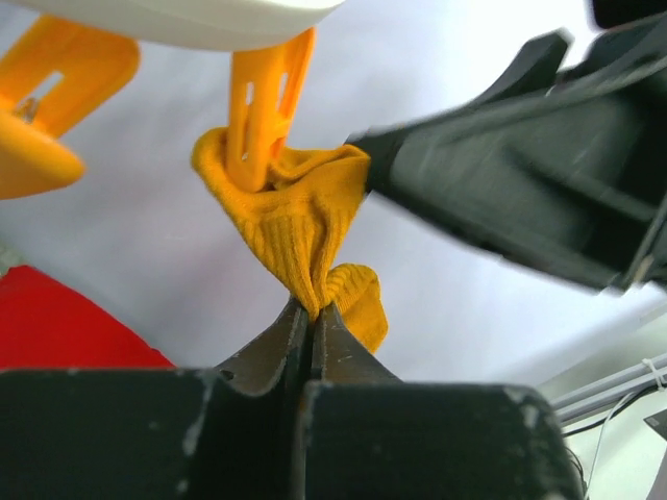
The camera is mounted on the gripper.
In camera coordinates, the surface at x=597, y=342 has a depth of 24.2 inches.
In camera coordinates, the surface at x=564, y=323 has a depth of 23.2 inches.
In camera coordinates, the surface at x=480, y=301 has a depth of 21.7 inches.
